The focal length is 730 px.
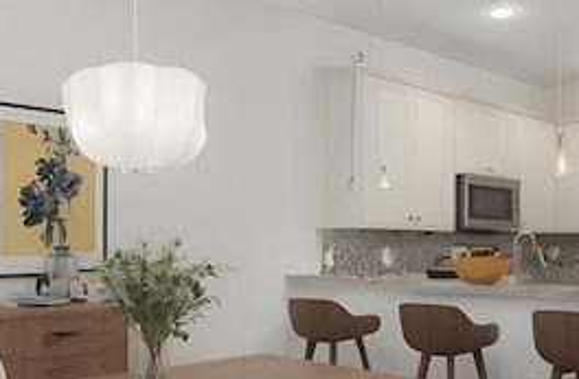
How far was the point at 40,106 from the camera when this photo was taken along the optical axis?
361 cm

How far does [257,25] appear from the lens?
15.0ft

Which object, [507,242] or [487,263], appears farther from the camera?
[507,242]

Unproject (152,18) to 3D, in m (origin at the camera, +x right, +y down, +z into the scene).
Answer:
(-0.72, -0.90, 4.05)

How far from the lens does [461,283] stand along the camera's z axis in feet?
12.6

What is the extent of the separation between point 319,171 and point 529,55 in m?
2.13

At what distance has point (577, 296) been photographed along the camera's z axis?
3159 mm

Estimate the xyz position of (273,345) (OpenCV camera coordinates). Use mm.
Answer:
(-96, 959, 4444)

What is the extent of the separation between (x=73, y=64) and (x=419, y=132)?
240 centimetres

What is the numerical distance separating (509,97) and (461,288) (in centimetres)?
318

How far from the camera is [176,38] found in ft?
13.6

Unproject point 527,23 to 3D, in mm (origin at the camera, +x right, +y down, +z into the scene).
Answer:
(1586, -1097, 4878)

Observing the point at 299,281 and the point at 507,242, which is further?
the point at 507,242

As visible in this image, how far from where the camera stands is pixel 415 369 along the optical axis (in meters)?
3.90

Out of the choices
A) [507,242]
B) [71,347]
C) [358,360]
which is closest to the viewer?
[71,347]

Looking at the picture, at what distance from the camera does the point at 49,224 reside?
3588mm

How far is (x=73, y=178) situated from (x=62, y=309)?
745 millimetres

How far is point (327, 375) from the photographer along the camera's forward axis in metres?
2.44

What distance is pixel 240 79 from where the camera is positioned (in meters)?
4.45

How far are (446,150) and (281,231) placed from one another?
1.51m

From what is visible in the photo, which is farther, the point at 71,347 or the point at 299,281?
the point at 299,281

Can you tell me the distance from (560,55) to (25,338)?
4.47 metres

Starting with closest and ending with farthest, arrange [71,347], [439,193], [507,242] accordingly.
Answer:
1. [71,347]
2. [439,193]
3. [507,242]
